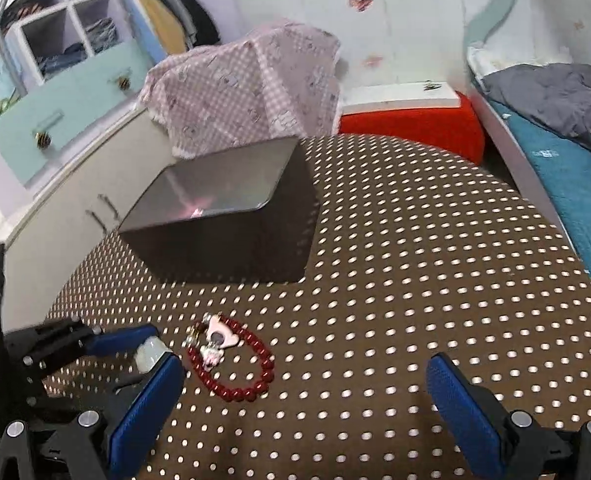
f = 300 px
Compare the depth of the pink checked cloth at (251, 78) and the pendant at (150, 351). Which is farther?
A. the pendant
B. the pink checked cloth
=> B
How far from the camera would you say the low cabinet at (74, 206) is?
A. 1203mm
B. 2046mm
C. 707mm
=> C
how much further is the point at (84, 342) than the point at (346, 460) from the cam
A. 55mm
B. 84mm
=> A
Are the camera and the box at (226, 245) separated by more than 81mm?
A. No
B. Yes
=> B
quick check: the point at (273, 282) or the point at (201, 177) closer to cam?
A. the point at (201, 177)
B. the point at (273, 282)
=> B
